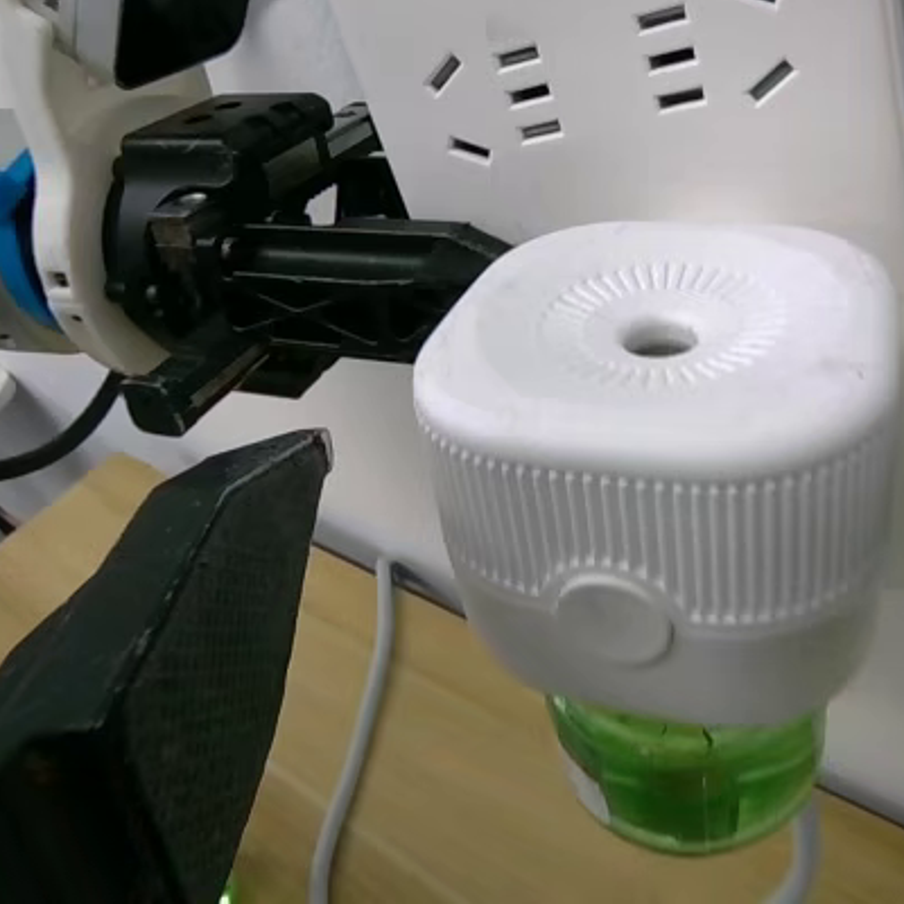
### Roughly where is the mosquito repellent heater relative to the camera, in cm? Use x right, y up, z backward for the axes and give x, y, z.
(1.0, -1.1, -8.8)

### Estimate the camera-relative 3D coordinates of the translucent green liquid bottle. Units: cm. Axes: x right, y up, z backward.
(1.7, -5.8, -12.4)

